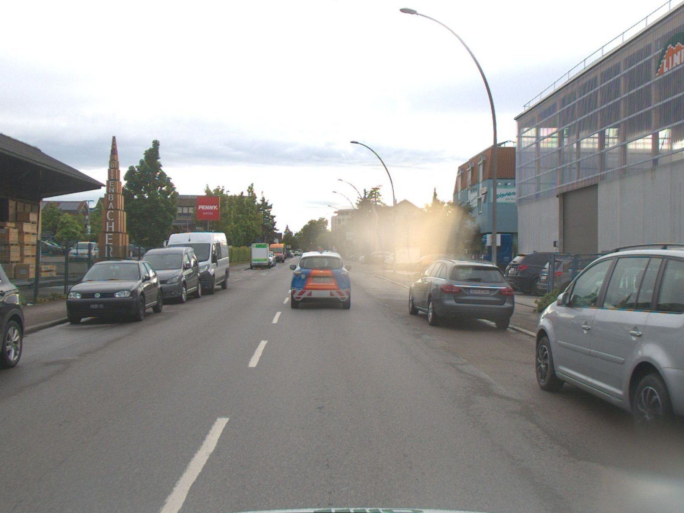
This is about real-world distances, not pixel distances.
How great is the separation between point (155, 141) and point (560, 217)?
2822 centimetres

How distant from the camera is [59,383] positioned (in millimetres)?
8373

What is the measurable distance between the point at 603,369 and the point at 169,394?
451cm

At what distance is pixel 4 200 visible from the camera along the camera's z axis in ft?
135

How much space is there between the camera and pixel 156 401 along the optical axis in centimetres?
721

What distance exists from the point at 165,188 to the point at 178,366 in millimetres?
40855

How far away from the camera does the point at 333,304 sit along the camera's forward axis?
2038 cm

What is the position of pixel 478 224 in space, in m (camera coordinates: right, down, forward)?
(13.61, -3.06, 68.96)

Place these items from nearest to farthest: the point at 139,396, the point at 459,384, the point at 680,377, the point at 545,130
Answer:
the point at 680,377 → the point at 139,396 → the point at 459,384 → the point at 545,130

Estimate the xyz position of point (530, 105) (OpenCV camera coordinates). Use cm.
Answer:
(1477, -1128, 5424)

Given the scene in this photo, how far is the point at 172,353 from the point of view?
10753 millimetres

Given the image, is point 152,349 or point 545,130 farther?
point 545,130

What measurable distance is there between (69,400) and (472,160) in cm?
6963

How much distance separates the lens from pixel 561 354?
25.8ft

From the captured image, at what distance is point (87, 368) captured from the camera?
9.49 m

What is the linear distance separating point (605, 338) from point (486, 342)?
5836 millimetres

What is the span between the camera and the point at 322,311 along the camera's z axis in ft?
59.5

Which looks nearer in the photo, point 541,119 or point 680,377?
point 680,377

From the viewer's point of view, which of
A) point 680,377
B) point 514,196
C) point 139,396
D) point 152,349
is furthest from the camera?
point 514,196

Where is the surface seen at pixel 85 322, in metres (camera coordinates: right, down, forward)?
(-6.10, 1.50, 16.31)

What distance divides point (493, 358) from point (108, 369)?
5684 millimetres

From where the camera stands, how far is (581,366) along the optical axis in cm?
726

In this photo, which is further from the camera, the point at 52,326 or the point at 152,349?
the point at 52,326
